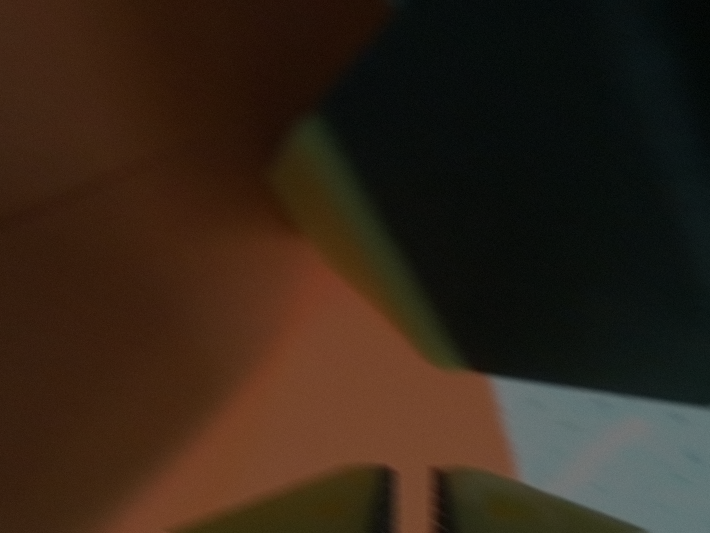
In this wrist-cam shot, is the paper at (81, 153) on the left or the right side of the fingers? Left
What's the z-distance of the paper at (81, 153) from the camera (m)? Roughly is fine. About 0.10 m
